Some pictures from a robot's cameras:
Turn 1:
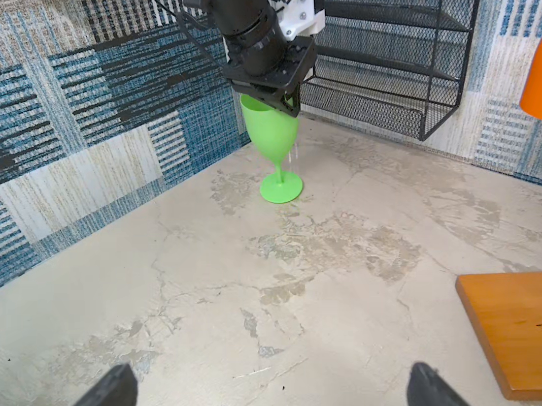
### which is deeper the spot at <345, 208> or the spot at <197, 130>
The spot at <197, 130>

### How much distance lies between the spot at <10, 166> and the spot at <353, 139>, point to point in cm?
60.5 centimeters

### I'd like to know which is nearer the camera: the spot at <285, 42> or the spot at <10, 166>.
The spot at <285, 42>

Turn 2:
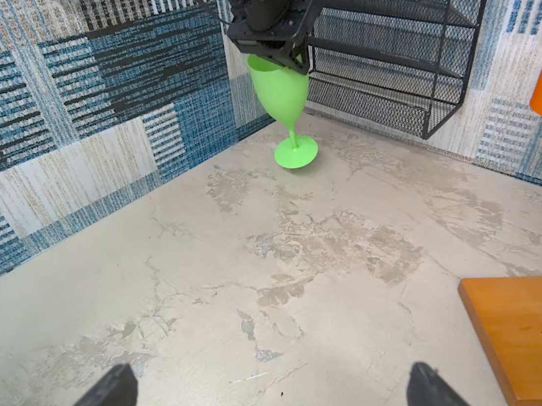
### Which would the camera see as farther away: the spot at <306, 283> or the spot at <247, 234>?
The spot at <247, 234>

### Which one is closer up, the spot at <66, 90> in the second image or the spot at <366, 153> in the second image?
The spot at <66, 90> in the second image

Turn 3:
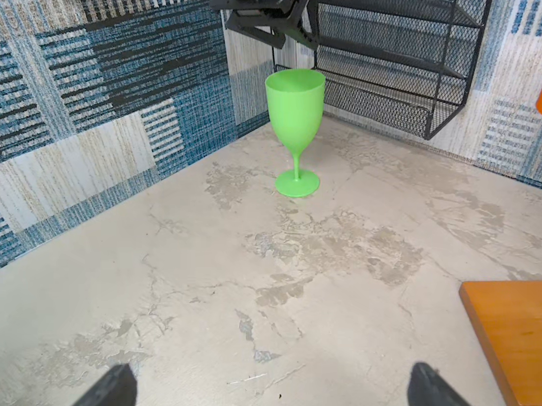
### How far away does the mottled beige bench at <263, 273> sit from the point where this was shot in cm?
42.4 centimeters

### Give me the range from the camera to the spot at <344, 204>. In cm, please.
51.3 centimeters

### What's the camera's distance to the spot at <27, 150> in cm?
50.7 centimeters

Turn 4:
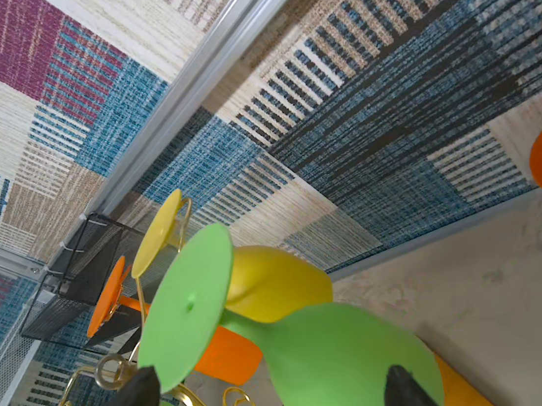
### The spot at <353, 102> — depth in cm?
37.0 centimeters

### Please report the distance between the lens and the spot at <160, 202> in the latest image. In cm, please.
54.7 centimeters

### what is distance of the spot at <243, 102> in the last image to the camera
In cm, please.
38.6 centimeters

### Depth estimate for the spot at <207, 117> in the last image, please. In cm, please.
40.8 centimeters

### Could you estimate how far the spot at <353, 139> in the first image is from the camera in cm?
69.3 centimeters

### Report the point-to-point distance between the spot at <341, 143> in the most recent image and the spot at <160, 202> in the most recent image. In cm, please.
30.7 centimeters

